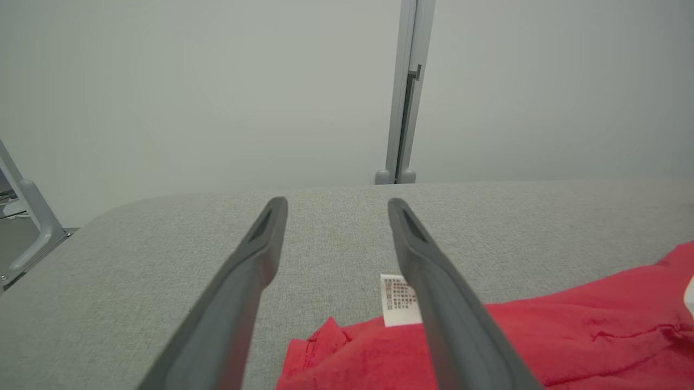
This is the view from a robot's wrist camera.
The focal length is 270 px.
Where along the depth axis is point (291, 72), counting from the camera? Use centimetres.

Around 59.5 cm.

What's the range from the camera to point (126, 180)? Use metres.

Around 0.717 m.

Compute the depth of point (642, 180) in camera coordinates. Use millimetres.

Around 422 mm.

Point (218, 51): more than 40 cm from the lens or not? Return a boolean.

True

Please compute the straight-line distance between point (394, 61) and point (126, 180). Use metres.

Around 0.772 m.

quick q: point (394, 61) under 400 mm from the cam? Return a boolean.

False

